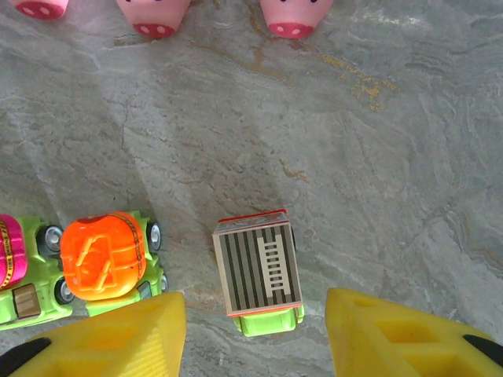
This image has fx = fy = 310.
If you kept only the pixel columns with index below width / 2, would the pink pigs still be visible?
yes

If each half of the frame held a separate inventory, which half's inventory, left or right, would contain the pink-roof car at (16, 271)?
left

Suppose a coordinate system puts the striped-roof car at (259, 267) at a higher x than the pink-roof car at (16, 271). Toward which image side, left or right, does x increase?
right

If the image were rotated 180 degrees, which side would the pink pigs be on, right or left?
right

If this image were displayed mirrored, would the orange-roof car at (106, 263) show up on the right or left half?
right

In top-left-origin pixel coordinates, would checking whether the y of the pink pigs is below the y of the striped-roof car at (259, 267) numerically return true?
yes

